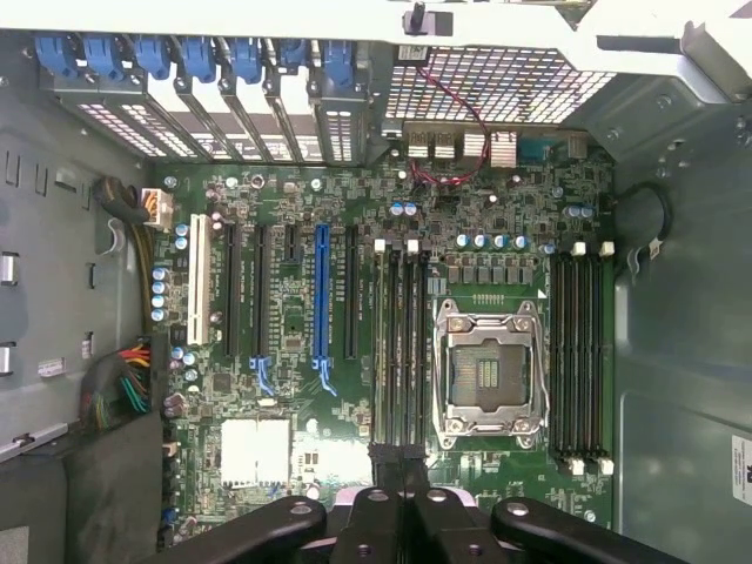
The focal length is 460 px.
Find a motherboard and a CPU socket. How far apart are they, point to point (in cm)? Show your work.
Motherboard: at (346, 310), depth: about 31.8 cm
CPU socket: at (489, 390), depth: about 32.0 cm
Difference in the image plane: about 11.3 cm
Depth difference = 32.0 - 31.8 = 0.2 cm
Distance = sqrt(difference in the image plane^2 + depth difference^2) = sqrt(11.3^2 + 0.2^2) = 11.3 cm
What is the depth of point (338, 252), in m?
0.32
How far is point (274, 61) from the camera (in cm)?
21.2
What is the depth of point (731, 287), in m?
0.23
